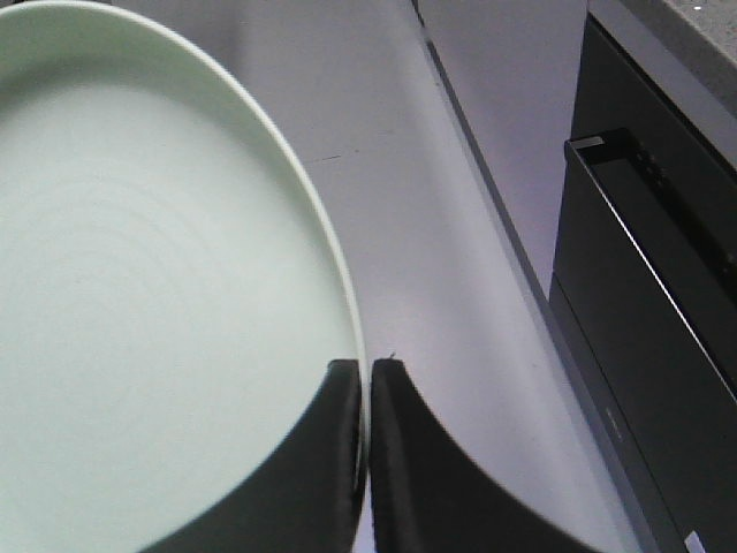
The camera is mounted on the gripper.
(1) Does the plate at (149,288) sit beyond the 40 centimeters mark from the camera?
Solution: no
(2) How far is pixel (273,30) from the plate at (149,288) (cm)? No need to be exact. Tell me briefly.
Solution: Straight-line distance, pixel (273,30) to the plate at (149,288): 228 centimeters.
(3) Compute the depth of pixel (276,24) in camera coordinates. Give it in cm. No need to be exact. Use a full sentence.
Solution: Relative to the camera, pixel (276,24) sits at a depth of 234 centimeters.
